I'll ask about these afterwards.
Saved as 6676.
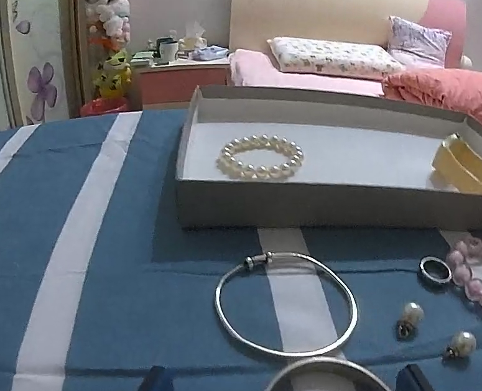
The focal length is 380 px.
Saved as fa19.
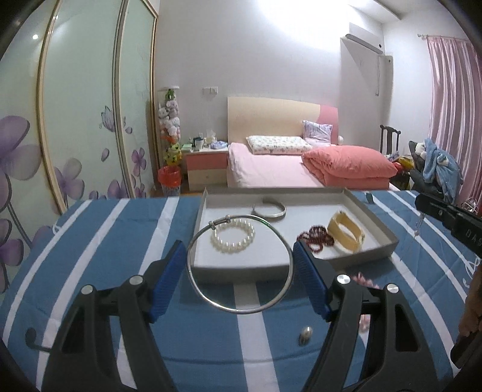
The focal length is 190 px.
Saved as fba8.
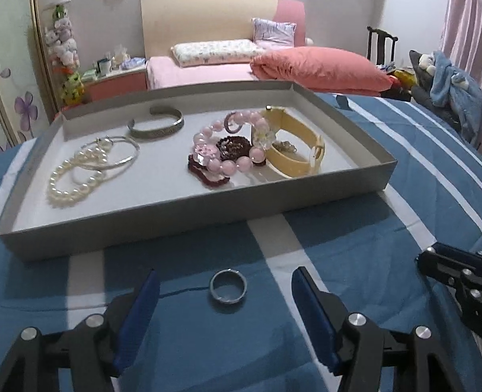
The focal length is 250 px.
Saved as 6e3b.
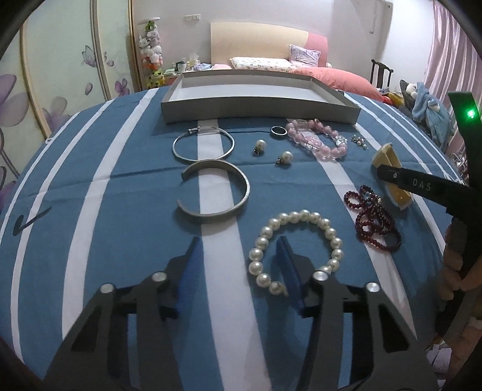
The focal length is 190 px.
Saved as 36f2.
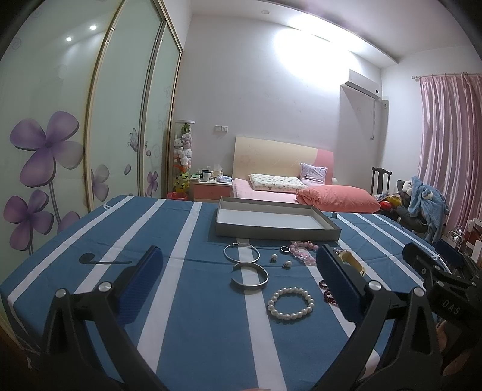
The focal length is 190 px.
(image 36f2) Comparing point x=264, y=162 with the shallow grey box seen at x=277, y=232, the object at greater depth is point x=264, y=162.
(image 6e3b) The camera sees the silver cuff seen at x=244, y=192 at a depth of 16 cm.
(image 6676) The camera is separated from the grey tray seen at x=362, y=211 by 24 cm.
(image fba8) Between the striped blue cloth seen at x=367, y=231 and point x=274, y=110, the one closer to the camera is the striped blue cloth seen at x=367, y=231.
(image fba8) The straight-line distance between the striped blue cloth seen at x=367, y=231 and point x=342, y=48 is 293 cm.
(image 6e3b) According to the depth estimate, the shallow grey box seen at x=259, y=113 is 25 cm from the camera.
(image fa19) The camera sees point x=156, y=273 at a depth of 8 cm.
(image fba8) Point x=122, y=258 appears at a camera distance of 14 cm.
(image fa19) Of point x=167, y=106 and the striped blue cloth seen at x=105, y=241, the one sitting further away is point x=167, y=106.
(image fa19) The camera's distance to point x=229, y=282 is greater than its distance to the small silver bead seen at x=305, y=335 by 7 cm.
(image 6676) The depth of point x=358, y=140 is 37 cm.
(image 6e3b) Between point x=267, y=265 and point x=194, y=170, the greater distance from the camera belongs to point x=194, y=170.
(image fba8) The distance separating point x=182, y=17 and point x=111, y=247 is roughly 209 cm.
